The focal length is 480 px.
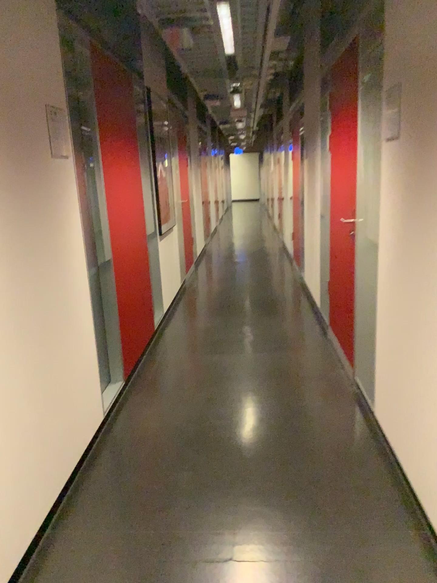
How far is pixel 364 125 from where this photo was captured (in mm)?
2553

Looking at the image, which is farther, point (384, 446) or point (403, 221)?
point (384, 446)

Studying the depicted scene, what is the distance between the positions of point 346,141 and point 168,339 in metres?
2.16

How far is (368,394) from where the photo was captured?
269 centimetres

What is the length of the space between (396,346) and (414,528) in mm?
717

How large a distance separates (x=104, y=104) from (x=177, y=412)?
2011mm

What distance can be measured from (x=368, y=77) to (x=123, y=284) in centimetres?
195

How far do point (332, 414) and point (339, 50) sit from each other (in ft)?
7.30

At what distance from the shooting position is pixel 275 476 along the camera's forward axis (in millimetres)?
2248

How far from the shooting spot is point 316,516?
1973 mm

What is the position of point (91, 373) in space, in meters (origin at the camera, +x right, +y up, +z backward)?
(-0.67, -0.47, -2.56)

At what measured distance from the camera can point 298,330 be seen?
4.27 meters

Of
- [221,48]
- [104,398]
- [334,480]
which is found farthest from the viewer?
[221,48]

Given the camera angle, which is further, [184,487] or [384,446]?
[384,446]

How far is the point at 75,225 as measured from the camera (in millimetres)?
2418

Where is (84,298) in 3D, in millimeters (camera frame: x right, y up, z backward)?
(-682, -68, -2477)

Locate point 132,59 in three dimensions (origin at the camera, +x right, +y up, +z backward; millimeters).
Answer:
(-625, 1649, -3539)

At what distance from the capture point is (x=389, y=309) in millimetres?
2176

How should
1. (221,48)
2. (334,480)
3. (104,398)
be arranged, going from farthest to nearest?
(221,48)
(104,398)
(334,480)

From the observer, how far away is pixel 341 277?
3.38 m

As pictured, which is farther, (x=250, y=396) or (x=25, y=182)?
(x=250, y=396)

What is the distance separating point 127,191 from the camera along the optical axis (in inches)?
136

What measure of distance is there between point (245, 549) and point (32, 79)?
2.01 m
